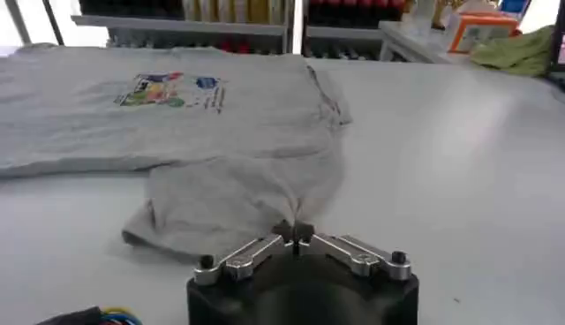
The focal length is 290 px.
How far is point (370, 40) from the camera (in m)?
1.49
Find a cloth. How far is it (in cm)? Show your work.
Location: (516, 54)
Endpoints: (510, 37), (519, 74)
Size in the image = sqrt((519 - 510)**2 + (74 - 37)**2) = 38 px
Physical size ~ 8.7 cm
Depth = focal length * physical size / size in the image = 290 * 8.7 / 38 = 66.4 cm
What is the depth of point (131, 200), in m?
0.25
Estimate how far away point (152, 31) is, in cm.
143.2
